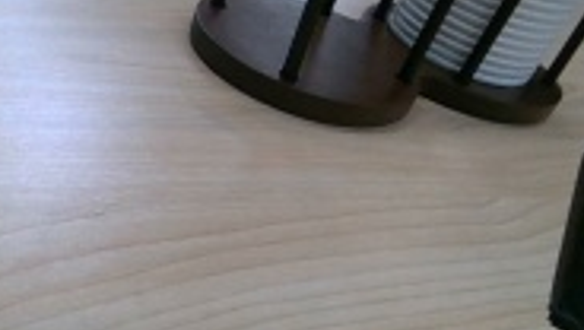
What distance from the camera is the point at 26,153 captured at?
0.20 metres

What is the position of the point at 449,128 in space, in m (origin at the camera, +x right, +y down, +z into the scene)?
(0.068, -0.016, 0.331)

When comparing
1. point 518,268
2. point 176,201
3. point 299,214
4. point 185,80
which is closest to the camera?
point 176,201

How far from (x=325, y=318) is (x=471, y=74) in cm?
18.7

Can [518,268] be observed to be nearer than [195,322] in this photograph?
No

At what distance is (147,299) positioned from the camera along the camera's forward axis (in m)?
0.17

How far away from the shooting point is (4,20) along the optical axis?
26.5 centimetres

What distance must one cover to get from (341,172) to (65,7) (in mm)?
141

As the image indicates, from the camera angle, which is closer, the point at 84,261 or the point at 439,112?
the point at 84,261

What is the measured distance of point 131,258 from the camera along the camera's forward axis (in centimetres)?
18.4

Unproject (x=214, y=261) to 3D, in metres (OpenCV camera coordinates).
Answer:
(-0.023, 0.027, 0.196)

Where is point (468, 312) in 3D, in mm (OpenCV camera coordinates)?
(51, 44, 222)

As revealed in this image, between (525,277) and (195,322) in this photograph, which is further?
(525,277)

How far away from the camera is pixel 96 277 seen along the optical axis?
174 mm

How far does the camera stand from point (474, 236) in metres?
0.26

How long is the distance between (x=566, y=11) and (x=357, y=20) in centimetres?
9.4

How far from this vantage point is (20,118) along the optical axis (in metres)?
0.21

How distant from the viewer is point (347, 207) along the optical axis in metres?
0.25

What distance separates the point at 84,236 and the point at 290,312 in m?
0.06

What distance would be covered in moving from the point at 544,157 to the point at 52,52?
22.4 centimetres

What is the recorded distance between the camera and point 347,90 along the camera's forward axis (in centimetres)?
29.6

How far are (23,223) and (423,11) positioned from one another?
0.24m

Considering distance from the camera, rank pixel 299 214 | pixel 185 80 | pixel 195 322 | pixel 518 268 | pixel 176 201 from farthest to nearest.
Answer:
1. pixel 185 80
2. pixel 518 268
3. pixel 299 214
4. pixel 176 201
5. pixel 195 322
